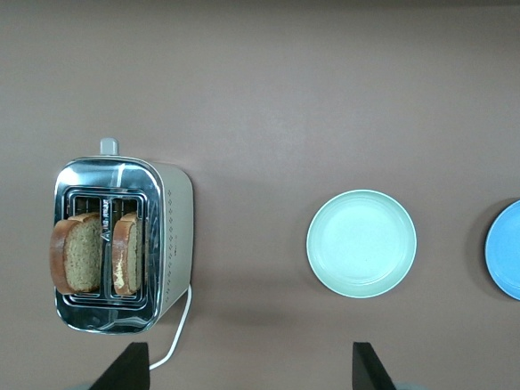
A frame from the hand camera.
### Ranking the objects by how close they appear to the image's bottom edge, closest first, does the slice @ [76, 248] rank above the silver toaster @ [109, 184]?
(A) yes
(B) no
A

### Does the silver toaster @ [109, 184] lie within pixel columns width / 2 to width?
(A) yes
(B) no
B

